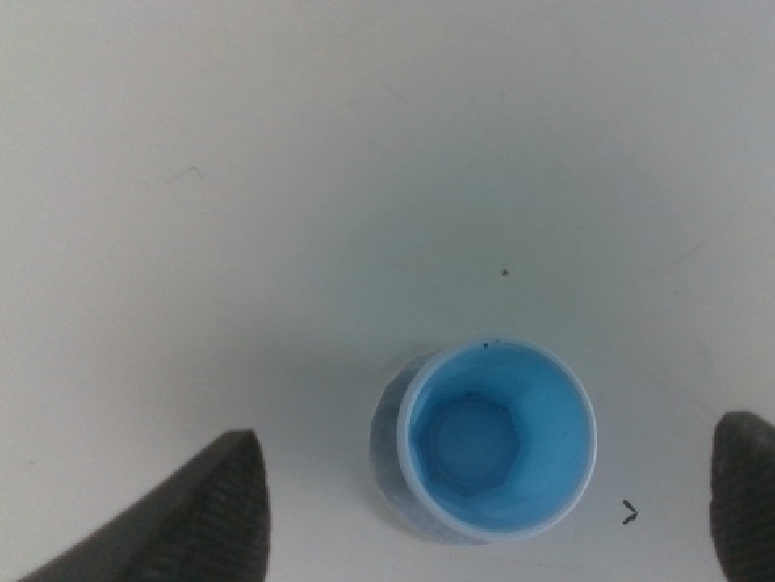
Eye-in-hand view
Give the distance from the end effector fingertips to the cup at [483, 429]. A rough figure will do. 211 millimetres.
